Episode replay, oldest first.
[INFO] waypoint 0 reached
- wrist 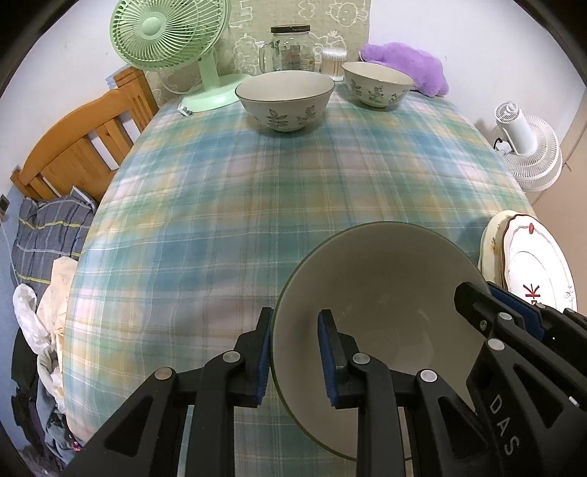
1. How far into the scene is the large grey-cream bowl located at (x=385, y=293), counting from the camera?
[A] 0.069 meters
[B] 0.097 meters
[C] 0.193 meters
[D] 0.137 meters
D
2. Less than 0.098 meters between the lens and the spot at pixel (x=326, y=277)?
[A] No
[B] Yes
A
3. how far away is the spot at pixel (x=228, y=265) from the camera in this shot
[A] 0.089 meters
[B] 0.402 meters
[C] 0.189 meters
C
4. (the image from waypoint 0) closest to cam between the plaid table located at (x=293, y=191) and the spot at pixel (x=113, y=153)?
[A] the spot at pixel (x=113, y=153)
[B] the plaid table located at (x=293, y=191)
B
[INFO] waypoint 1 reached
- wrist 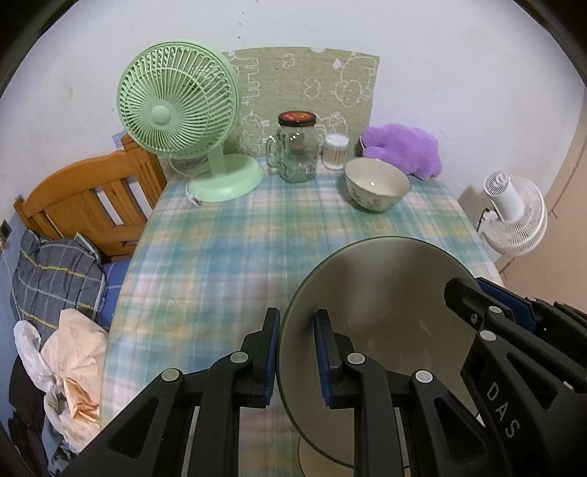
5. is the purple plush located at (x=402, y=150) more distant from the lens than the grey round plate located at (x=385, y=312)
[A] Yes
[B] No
A
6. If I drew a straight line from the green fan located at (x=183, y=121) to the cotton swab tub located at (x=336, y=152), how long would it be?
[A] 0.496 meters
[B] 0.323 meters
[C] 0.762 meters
B
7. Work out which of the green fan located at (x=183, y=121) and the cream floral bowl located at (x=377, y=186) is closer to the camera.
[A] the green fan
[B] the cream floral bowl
A
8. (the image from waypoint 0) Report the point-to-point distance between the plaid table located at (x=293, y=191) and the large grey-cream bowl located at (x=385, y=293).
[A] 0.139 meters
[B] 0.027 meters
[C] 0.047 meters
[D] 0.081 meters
A
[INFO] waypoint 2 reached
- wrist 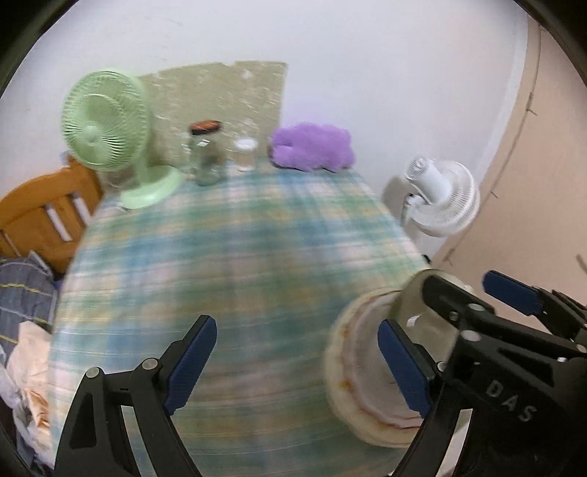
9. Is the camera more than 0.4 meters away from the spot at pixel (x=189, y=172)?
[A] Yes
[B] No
A
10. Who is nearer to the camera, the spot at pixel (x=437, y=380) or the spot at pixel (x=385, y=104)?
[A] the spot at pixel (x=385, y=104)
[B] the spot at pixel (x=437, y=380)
B
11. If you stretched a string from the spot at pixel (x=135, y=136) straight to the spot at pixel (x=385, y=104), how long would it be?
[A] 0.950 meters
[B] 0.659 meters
B
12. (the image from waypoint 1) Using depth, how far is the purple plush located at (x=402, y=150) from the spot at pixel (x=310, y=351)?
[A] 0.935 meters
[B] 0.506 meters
B
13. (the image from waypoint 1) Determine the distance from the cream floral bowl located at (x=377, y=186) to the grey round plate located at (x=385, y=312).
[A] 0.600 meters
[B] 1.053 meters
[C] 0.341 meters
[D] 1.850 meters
C
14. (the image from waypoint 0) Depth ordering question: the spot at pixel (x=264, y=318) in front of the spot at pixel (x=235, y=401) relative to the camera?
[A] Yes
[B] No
B
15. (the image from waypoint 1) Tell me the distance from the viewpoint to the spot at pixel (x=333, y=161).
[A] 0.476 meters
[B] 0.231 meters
A
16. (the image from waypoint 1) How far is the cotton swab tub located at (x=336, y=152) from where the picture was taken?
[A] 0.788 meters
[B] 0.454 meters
B
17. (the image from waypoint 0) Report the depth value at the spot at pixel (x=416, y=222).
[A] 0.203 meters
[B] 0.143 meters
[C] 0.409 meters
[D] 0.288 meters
A
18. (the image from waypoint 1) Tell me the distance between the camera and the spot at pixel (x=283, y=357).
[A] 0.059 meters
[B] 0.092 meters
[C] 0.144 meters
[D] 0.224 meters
B
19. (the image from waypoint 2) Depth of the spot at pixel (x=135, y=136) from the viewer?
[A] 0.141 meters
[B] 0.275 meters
B
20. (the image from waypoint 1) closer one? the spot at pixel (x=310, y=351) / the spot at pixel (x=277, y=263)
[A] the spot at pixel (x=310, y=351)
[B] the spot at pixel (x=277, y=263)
A
